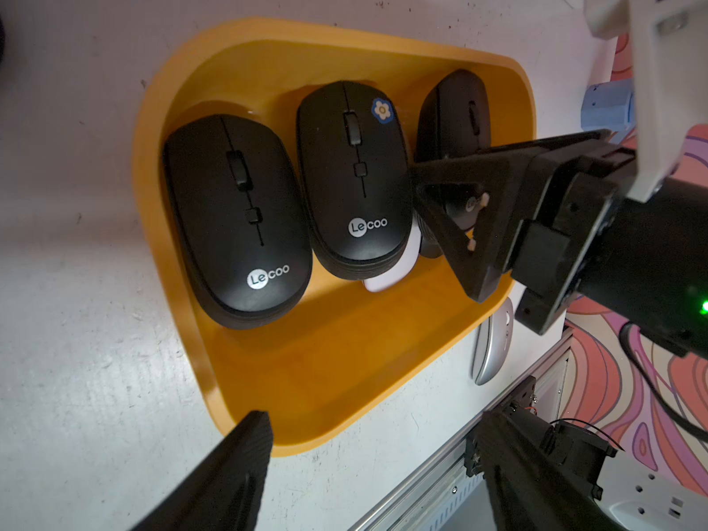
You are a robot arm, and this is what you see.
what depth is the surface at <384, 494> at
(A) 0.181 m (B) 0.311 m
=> (B)
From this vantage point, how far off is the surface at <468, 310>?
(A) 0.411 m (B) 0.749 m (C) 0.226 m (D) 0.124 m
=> (C)
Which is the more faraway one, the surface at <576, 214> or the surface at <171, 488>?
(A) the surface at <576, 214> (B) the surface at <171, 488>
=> (B)
